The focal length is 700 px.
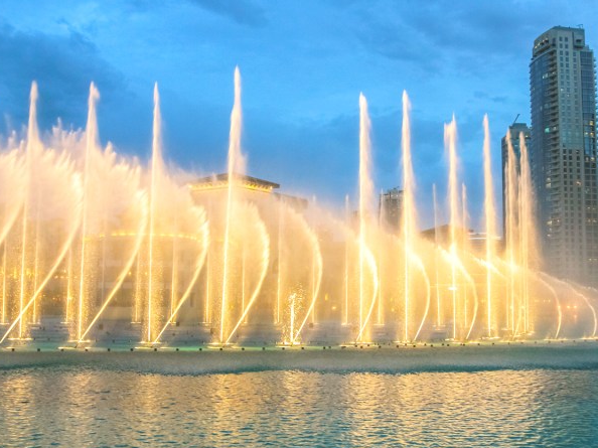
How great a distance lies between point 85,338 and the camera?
128ft

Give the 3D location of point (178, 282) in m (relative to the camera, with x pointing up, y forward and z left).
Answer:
(-6.58, 79.39, 13.56)

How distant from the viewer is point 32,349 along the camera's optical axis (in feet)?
103

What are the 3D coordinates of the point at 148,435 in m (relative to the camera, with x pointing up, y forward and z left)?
(-4.35, 14.52, 3.10)

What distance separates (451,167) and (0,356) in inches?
1110

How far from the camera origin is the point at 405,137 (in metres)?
41.1

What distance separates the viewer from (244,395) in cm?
1963

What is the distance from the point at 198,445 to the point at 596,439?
26.9 feet

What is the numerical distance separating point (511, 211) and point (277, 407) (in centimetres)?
3779

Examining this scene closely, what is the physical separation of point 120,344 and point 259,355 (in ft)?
26.8

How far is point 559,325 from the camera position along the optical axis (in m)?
63.0

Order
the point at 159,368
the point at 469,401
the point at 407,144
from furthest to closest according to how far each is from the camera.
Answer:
the point at 407,144 → the point at 159,368 → the point at 469,401

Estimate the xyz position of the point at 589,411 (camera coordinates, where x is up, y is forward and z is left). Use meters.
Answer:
(-4.73, 17.92, -7.34)

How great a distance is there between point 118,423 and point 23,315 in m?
33.1

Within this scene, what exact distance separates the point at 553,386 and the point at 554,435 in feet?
25.1

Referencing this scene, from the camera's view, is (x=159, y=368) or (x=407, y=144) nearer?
(x=159, y=368)

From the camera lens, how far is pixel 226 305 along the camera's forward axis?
36.8 metres

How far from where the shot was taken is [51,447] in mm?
13446

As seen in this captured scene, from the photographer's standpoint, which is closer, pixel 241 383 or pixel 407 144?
pixel 241 383

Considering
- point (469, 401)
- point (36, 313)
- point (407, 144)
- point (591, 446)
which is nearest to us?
point (591, 446)

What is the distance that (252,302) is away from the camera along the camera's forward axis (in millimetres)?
78855

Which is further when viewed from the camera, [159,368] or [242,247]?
[242,247]

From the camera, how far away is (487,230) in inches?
1774
